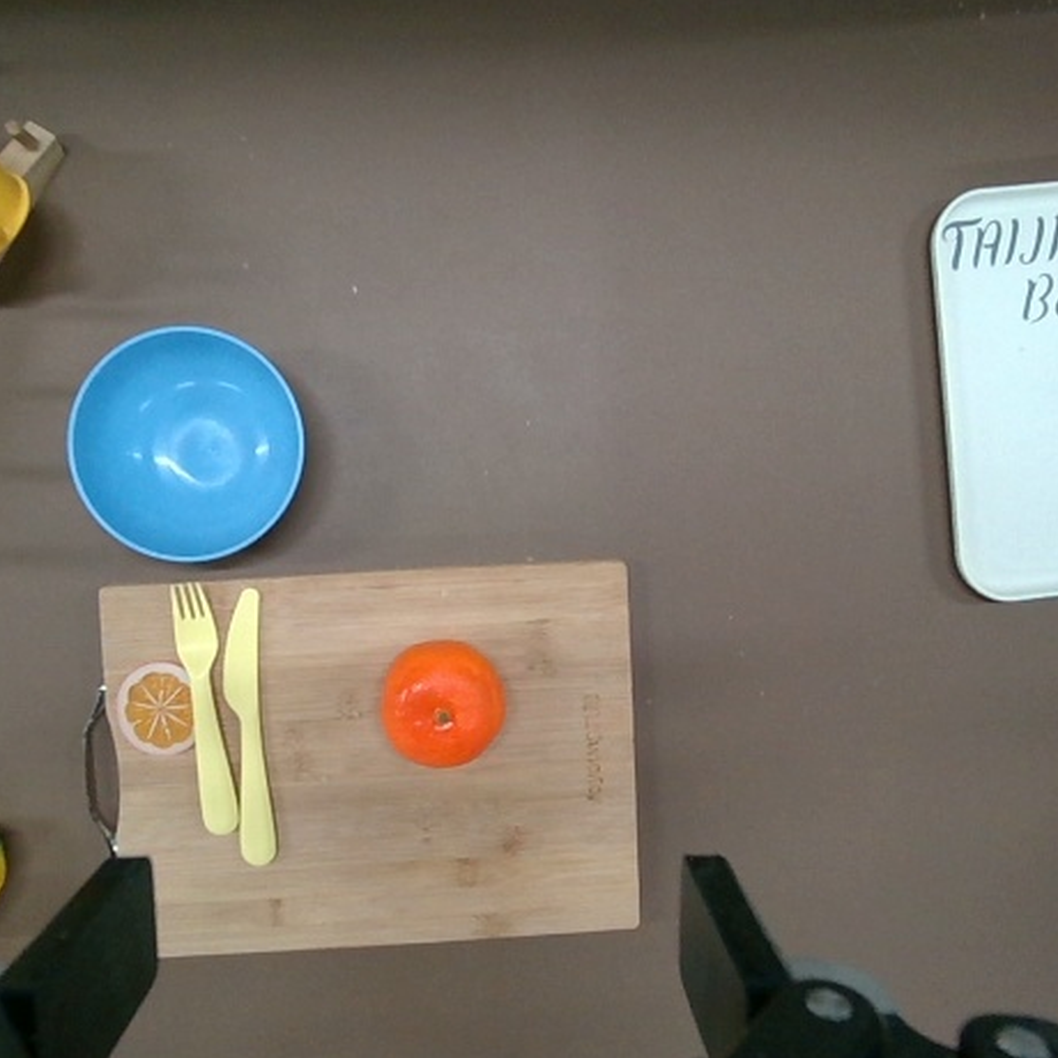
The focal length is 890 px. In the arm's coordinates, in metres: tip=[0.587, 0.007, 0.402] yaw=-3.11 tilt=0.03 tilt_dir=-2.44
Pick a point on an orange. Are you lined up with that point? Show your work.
Orange: pixel (440, 691)
Going straight down, the gripper lands at: (447, 593)
Error right in the picture ~ -0.005 m
Error up in the picture ~ -0.050 m
Picture right, in the arm's axes = (cos(yaw), sin(yaw)) = (cos(-3.11), sin(-3.11)) = (-1.000, -0.032)
Picture up, in the arm's axes = (-sin(yaw), cos(yaw)) = (0.032, -1.000)
Move = error right * picture right + error up * picture up = -0.005 * (-1.000, -0.032) + (-0.050) * (0.032, -1.000) = (0.003, 0.050) m
Target = tip + move = (0.587, 0.007) + (0.003, 0.050) = (0.590, 0.057) m
Distance to move = sqrt(0.003**2 + 0.050**2) = 0.050 m
Lined up (within 0.02 m)? 0.050 >= 0.02, so no
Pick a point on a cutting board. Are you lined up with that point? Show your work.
Cutting board: pixel (511, 840)
Going straight down, the gripper lands at: (447, 593)
Error right in the picture ~ 0.037 m
Error up in the picture ~ -0.158 m
Picture right, in the arm's axes = (cos(yaw), sin(yaw)) = (cos(-3.11), sin(-3.11)) = (-1.000, -0.032)
Picture up, in the arm's axes = (-sin(yaw), cos(yaw)) = (0.032, -1.000)
Move = error right * picture right + error up * picture up = 0.037 * (-1.000, -0.032) + (-0.158) * (0.032, -1.000) = (-0.042, 0.157) m
Target = tip + move = (0.587, 0.007) + (-0.042, 0.157) = (0.545, 0.164) m
Distance to move = sqrt((-0.042)**2 + 0.157**2) = 0.163 m
Lined up (within 0.02 m)? 0.163 >= 0.02, so no
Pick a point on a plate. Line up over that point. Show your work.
Plate: pixel (185, 442)
Going straight down, the gripper lands at: (447, 593)
Error right in the picture ~ -0.161 m
Error up in the picture ~ 0.097 m
Picture right, in the arm's axes = (cos(yaw), sin(yaw)) = (cos(-3.11), sin(-3.11)) = (-1.000, -0.032)
Picture up, in the arm's axes = (-sin(yaw), cos(yaw)) = (0.032, -1.000)
Move = error right * picture right + error up * picture up = -0.161 * (-1.000, -0.032) + 0.097 * (0.032, -1.000) = (0.164, -0.092) m
Target = tip + move = (0.587, 0.007) + (0.164, -0.092) = (0.751, -0.085) m
Distance to move = sqrt(0.164**2 + (-0.092)**2) = 0.188 m
Lined up already (within 0.02 m)? 0.188 >= 0.02, so no
